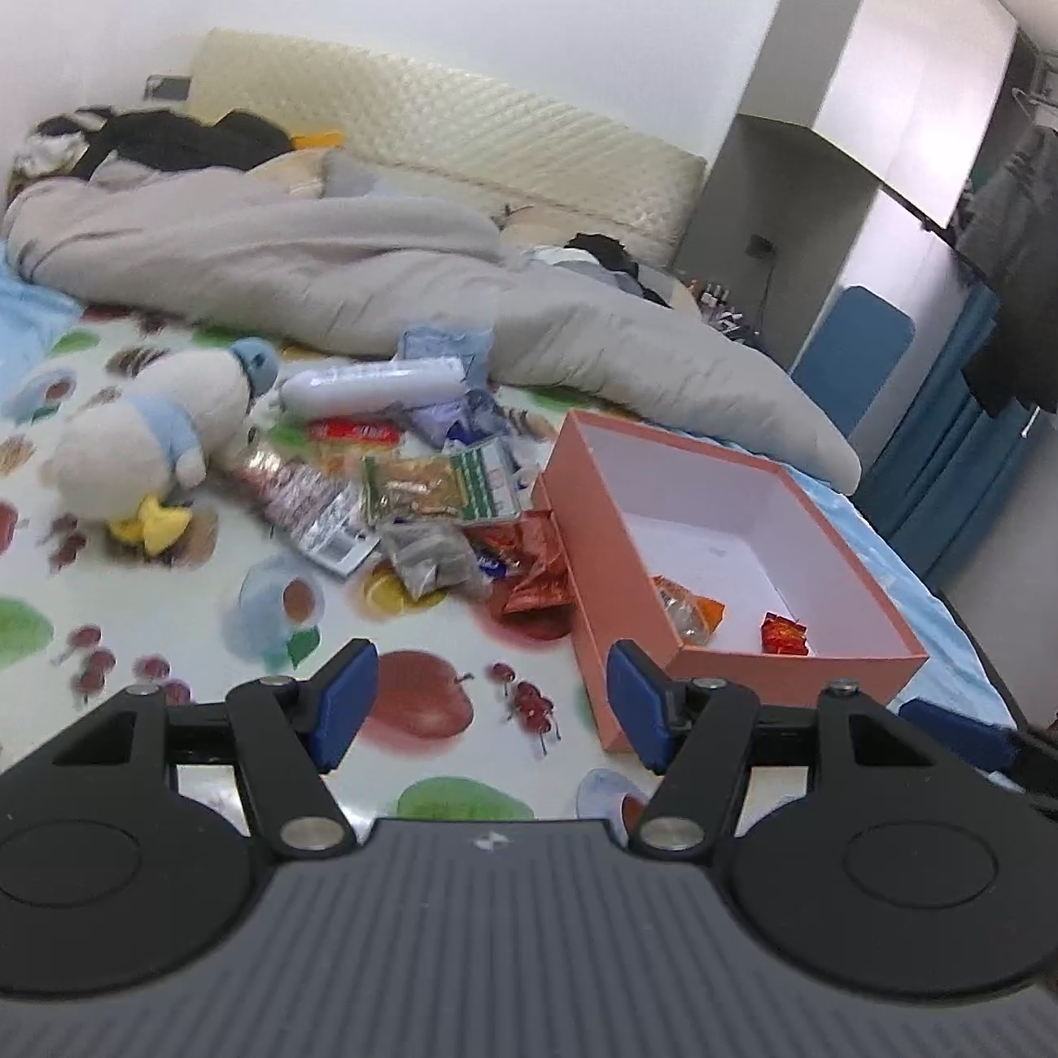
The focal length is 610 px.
**Question:** Judging by the image, how wide do you think the white tube is? Roughly is fine.
**Answer:** 2 inches.

**Question:** Identify the one closer to the camera: the white tube or the white plush duck.
**Answer:** The white plush duck.

**Question:** i need the depth for the pink box
Roughly is fine.
**Answer:** 29 inches.

**Question:** What is the longest dimension of the white tube? Roughly is fine.
**Answer:** 9 inches.

